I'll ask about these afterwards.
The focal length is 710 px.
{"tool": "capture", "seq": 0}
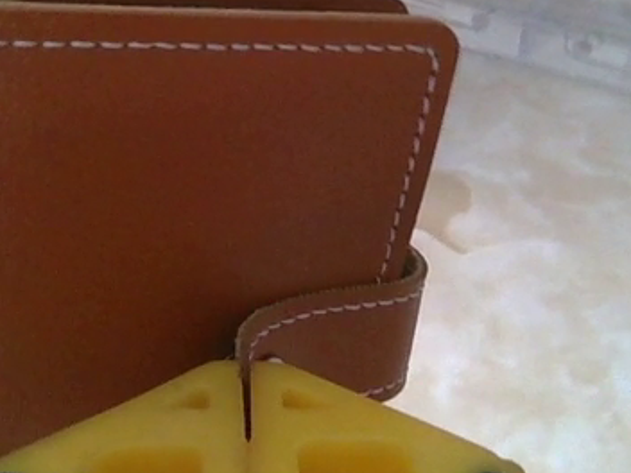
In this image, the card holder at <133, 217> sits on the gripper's left.
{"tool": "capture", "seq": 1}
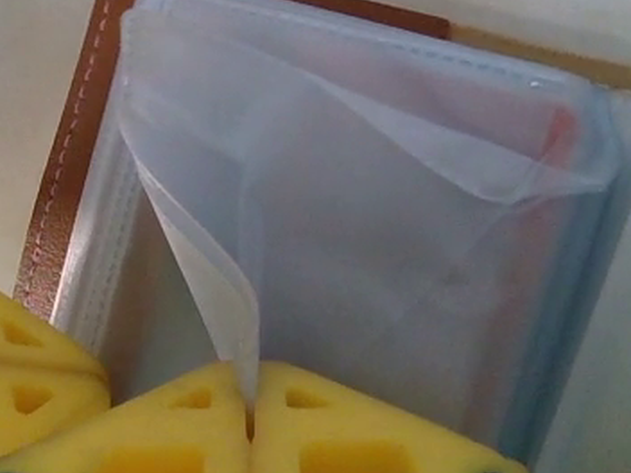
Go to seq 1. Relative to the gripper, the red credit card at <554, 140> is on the right.
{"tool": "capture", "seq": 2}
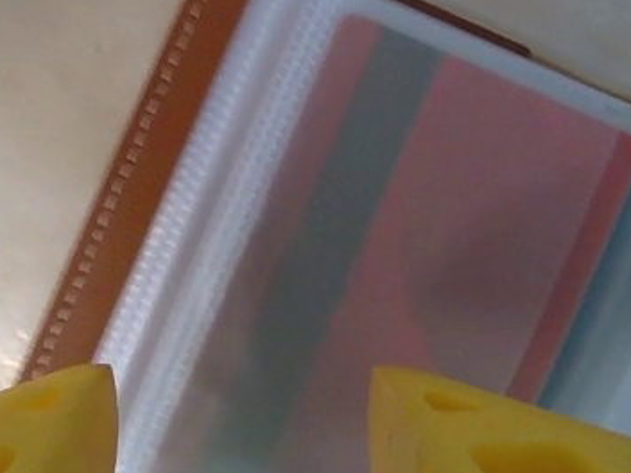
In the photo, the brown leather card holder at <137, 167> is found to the left of the gripper.
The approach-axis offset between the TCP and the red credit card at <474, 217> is 1 inch.
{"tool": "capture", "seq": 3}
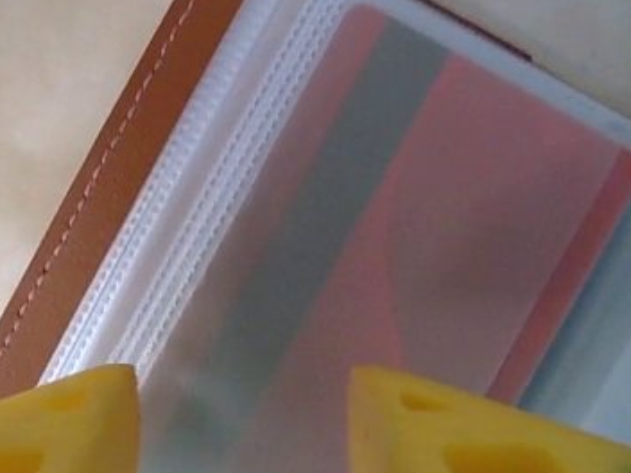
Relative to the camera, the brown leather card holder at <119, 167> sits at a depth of 5 inches.
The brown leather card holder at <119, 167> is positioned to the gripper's left.
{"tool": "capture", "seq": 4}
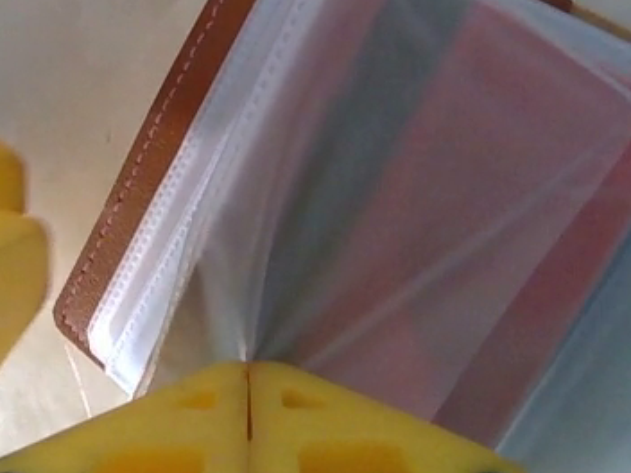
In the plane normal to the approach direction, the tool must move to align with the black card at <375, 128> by 1 inch right and 1 inch up.
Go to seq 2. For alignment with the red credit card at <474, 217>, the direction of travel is right.
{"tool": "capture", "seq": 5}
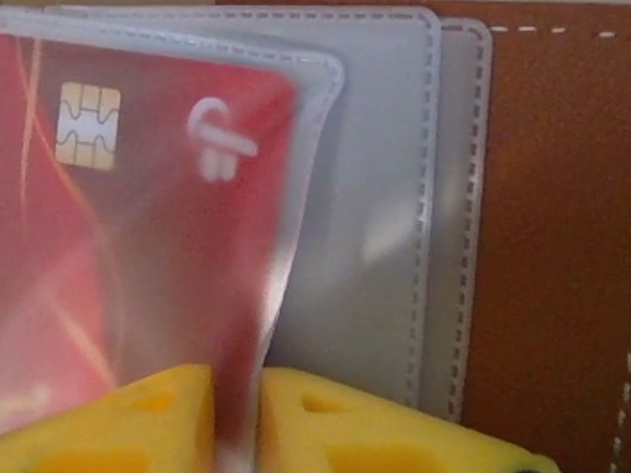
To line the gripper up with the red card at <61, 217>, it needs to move 1 inch left.
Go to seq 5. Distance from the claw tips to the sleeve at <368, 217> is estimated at 1 inch.
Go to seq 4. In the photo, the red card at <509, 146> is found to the right of the gripper.
